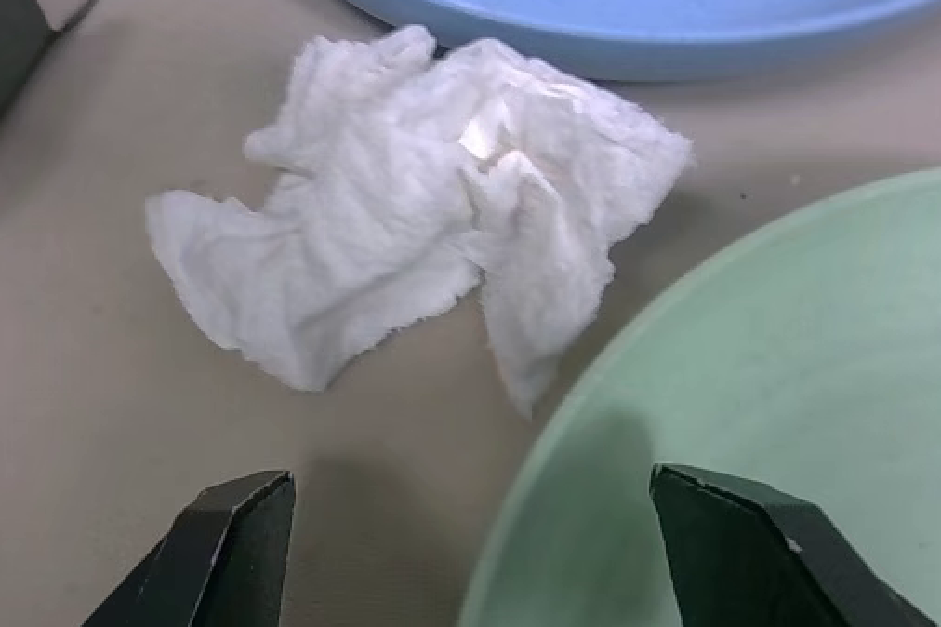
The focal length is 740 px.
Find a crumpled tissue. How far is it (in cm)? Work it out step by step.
Location: (413, 216)
Edges: (292, 387), (503, 44)
Apparent span = √((503 − 292)² + (387 − 44)²) = 403 px
True span ≈ 6.0 cm
Depth = focal length × true span / apparent span = 740 × 6.0 / 403 = 11.0 cm
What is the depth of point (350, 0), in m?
0.140
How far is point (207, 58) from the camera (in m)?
0.147
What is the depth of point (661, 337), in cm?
11.0
